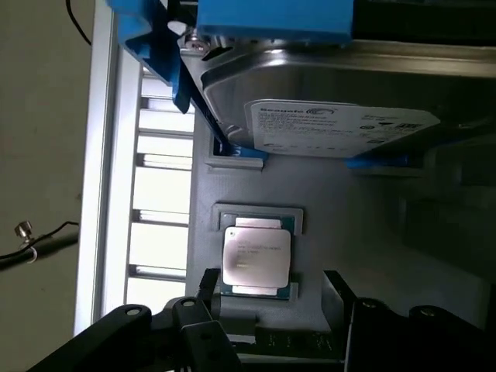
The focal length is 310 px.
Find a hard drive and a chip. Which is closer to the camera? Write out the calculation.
Hard drive: at (340, 123), depth ≈ 10.3 cm
Chip: at (256, 257), depth ≈ 19.1 cm
Comparison: 10.3 < 19.1
Closer: hard drive
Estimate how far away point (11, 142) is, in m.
1.076
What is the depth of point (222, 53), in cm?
6.4
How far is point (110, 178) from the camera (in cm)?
21.7
